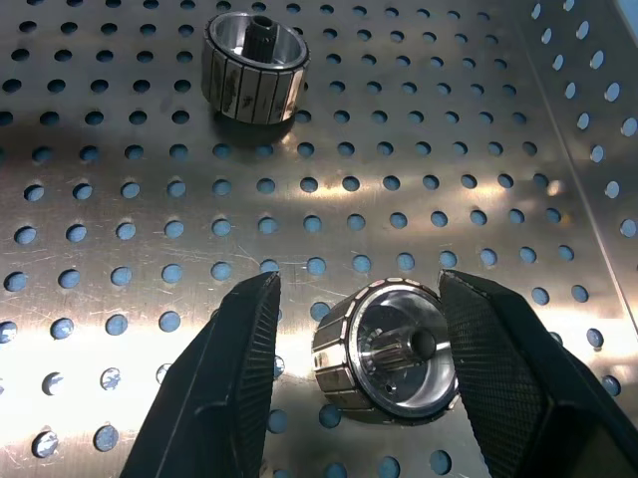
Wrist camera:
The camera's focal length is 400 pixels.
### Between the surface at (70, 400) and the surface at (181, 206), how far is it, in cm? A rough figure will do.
About 7 cm

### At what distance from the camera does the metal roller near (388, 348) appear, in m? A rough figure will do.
About 0.11 m

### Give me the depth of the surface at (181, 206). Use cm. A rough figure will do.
About 15 cm

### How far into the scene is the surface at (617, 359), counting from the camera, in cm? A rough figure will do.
About 15 cm

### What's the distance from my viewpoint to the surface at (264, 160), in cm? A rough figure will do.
About 17 cm

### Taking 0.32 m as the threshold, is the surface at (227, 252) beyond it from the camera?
No

